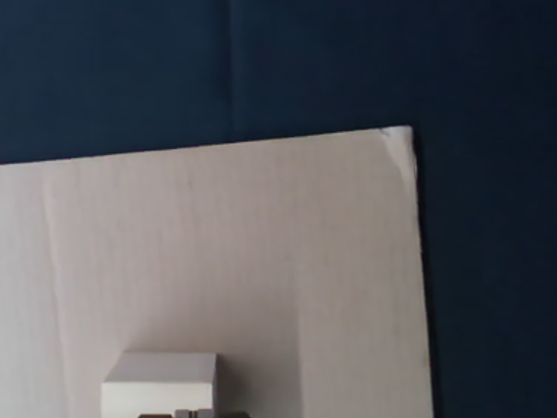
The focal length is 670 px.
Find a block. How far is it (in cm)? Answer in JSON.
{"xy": [160, 383], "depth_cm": 35.8}
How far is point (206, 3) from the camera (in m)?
0.40
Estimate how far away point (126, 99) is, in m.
0.41
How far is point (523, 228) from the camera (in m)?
0.40
